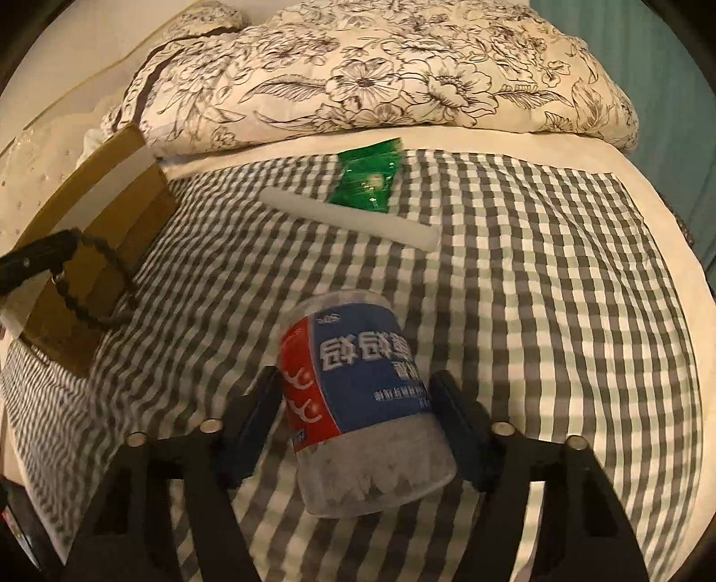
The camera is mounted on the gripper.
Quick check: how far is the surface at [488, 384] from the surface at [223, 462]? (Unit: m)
0.132m
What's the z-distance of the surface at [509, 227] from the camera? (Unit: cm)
18.7cm
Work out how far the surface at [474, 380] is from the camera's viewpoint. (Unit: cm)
13.9cm
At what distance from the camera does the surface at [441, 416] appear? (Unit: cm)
9.3cm
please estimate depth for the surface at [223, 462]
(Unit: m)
0.063m
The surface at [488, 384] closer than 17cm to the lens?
yes
